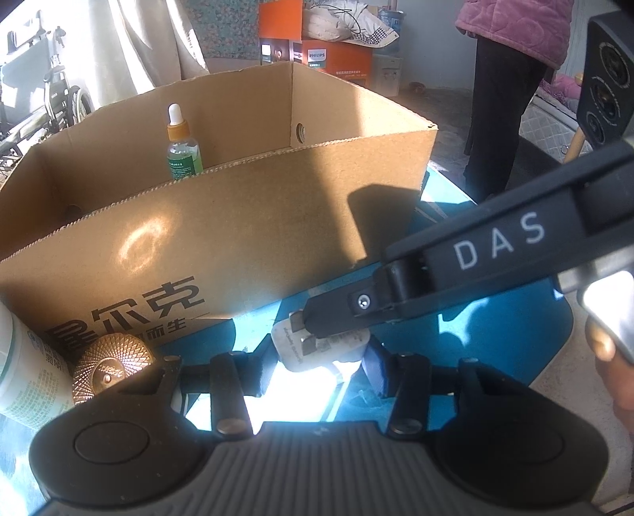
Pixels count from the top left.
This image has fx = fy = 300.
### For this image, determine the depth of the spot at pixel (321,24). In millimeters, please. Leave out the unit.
966

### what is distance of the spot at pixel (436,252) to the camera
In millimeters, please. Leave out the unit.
67

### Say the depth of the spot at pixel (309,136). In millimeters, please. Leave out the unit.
302

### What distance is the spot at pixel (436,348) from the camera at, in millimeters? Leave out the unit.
185

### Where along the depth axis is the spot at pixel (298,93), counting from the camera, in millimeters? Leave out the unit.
286

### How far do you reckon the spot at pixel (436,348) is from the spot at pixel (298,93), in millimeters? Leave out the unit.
285

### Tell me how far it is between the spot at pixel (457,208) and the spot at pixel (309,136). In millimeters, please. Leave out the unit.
179

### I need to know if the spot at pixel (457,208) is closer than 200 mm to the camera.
No.

